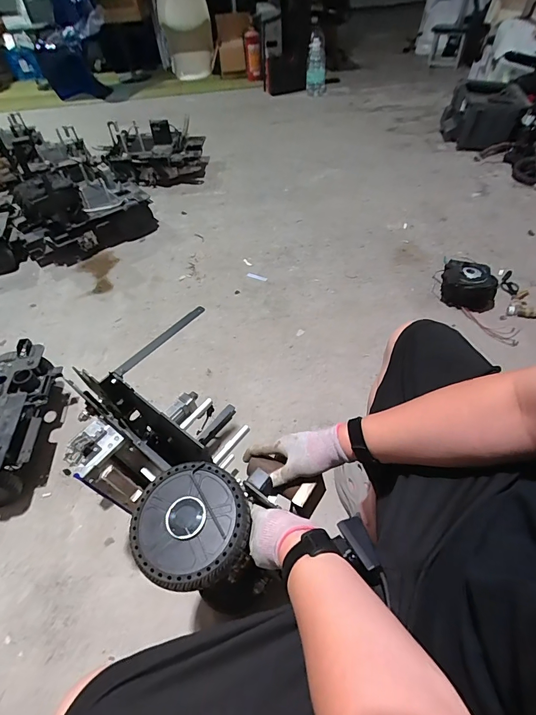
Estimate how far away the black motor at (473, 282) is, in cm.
131.1
